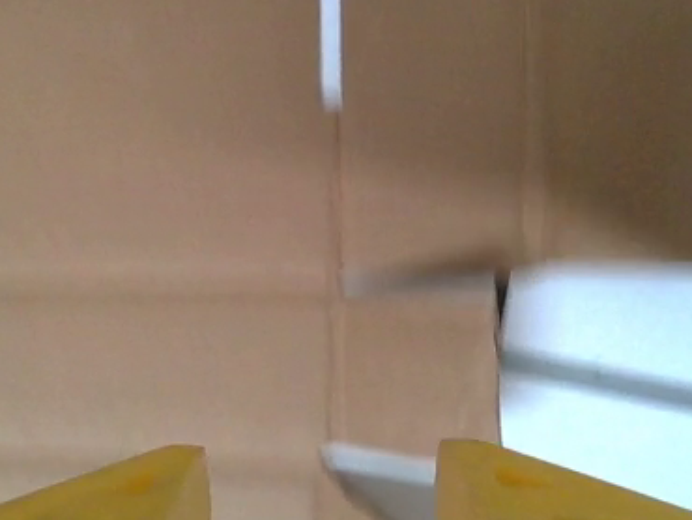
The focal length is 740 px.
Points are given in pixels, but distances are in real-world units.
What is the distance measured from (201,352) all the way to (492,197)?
94 mm

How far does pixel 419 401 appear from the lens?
0.210 m

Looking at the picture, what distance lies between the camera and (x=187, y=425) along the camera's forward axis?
21.5 centimetres

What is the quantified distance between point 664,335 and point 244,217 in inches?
4.71

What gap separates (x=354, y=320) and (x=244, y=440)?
4.7cm

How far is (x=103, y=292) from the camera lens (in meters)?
0.216

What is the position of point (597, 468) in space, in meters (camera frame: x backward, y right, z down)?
(-0.206, 0.067, 0.056)

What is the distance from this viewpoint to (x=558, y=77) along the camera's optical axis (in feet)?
0.671

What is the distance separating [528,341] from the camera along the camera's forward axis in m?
0.207

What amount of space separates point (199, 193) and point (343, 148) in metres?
0.044

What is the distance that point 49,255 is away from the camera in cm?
21.7

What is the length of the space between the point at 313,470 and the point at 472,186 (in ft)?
0.300

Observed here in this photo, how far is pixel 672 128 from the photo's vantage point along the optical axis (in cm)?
20.3

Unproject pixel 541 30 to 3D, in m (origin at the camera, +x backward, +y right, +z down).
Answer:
(-0.204, 0.054, -0.064)

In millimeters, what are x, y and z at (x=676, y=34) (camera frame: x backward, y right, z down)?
(-202, 90, -62)

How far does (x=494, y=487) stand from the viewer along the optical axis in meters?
0.079

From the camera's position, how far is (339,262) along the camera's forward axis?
0.210m

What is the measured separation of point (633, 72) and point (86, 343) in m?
0.173
